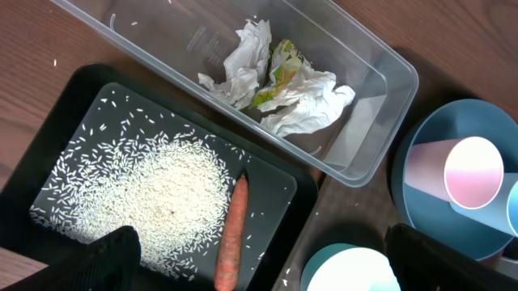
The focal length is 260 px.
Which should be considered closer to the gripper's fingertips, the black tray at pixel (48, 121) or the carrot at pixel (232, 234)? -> The carrot
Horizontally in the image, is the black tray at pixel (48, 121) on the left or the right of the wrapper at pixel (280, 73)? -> Left
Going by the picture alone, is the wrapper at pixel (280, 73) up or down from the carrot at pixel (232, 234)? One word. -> Up
